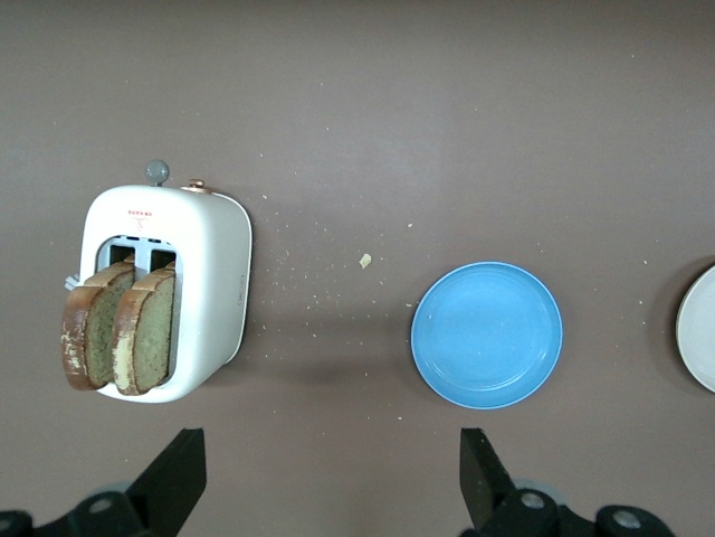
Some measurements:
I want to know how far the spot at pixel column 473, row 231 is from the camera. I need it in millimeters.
It's roughly 573 millimeters from the lens.
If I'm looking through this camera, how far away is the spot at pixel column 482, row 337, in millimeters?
It's 583 millimeters away.
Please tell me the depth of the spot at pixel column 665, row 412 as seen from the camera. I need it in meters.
Roughly 0.595 meters.
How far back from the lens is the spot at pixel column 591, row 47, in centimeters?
Looks like 54.4 centimeters.
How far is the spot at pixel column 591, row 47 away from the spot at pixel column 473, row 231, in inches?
Estimated: 10.7 inches.
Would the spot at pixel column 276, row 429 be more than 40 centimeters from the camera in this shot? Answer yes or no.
Yes
